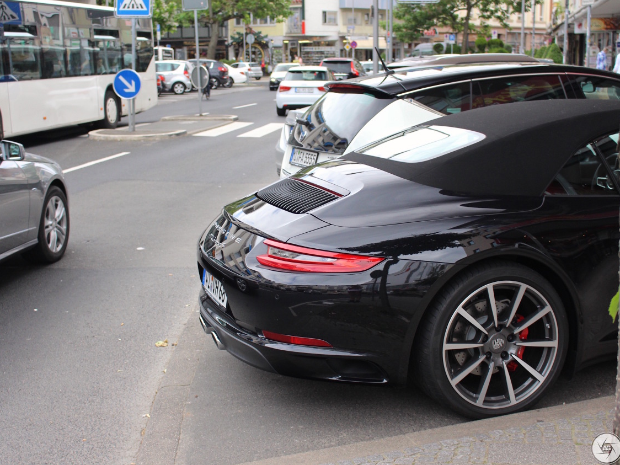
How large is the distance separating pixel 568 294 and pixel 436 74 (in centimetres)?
294

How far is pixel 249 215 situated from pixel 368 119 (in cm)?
238

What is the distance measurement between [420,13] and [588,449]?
5524 cm

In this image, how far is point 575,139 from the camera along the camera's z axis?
3.74 meters

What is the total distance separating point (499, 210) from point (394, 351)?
84cm

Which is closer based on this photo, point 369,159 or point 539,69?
point 369,159

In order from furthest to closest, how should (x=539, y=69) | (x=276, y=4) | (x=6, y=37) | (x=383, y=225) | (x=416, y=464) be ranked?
(x=276, y=4), (x=6, y=37), (x=539, y=69), (x=383, y=225), (x=416, y=464)

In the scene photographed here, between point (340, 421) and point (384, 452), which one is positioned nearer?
point (384, 452)

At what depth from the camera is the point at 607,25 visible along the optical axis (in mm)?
30503

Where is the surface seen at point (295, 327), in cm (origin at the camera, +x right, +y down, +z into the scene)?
(-7, 43, 331)

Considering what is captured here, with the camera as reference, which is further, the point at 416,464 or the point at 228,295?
the point at 228,295

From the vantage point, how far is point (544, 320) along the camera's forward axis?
351cm

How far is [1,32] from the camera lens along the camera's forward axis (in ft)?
46.4

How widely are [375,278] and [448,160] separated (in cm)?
87

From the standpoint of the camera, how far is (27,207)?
606 centimetres

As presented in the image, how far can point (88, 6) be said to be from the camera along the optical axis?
17465 millimetres

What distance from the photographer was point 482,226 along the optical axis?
335 cm

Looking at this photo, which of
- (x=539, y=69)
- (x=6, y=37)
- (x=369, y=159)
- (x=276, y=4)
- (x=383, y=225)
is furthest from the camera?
(x=276, y=4)

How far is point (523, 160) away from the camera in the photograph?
12.0 ft

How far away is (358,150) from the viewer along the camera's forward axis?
184 inches

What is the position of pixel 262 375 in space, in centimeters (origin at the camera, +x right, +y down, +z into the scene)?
(-27, 81, 414)

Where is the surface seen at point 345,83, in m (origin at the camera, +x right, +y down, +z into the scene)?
(0.31, -1.31, 6.38)

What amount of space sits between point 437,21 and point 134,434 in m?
56.4
